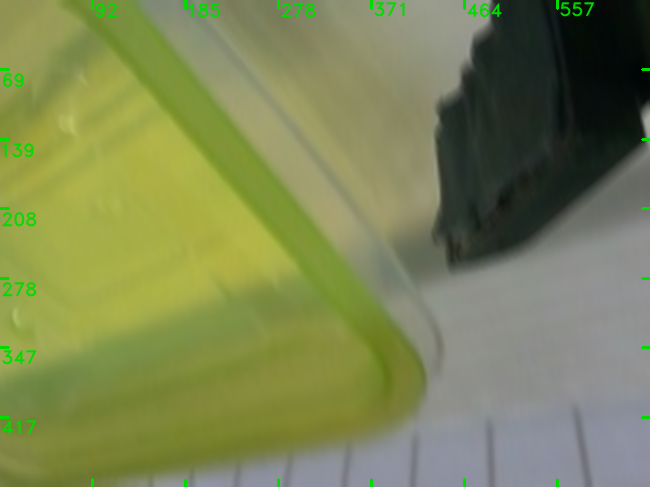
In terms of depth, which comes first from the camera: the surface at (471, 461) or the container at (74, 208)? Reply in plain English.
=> The container at (74, 208), it seems.
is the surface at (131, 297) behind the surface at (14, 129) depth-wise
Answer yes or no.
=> yes
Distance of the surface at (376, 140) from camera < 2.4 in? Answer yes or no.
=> no
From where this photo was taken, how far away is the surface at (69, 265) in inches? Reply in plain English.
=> Looks like 7.0 in.
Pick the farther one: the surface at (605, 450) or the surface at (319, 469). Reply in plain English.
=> Looks like the surface at (319, 469).
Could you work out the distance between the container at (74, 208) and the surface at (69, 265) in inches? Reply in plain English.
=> 1.0 in or so.
